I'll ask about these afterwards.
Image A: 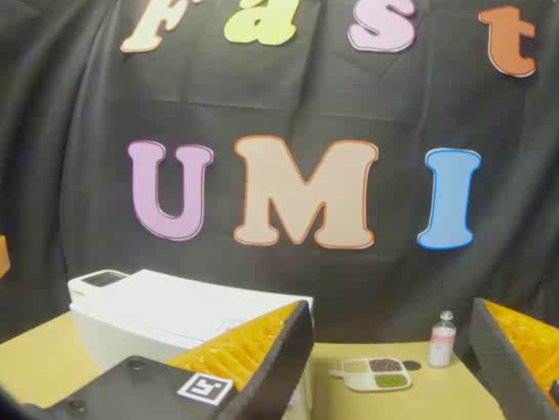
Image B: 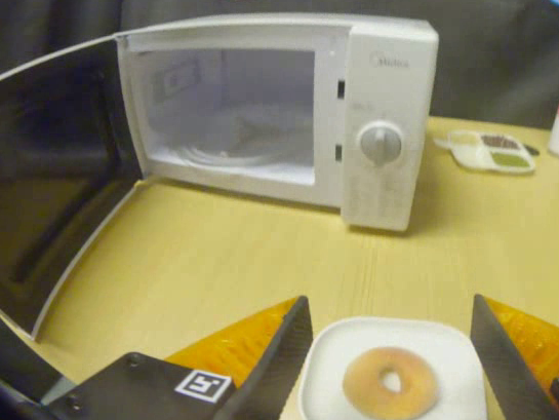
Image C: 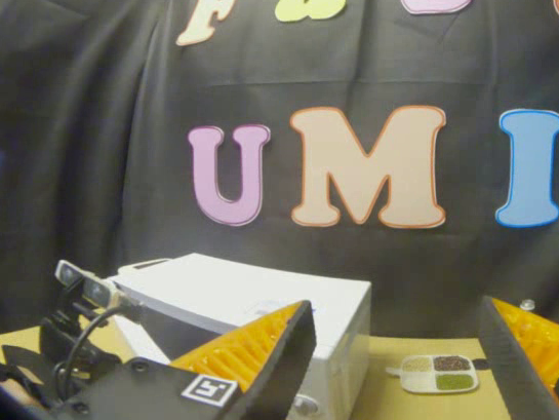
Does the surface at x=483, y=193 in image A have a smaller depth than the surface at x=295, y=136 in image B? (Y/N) N.
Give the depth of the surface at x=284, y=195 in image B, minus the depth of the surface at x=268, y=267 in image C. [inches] -17.7 in.
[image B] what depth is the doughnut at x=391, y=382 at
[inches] 8.9 in.
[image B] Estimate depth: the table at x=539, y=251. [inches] 12.4 in.
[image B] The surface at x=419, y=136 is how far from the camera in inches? 11.4 in.
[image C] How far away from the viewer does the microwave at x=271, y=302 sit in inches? 20.5 in.
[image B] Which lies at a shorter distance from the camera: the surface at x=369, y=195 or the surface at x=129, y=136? The surface at x=369, y=195.
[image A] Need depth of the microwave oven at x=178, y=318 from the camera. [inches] 23.2 in.
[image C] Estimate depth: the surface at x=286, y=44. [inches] 31.2 in.
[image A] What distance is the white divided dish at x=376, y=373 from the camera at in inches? 27.8 in.
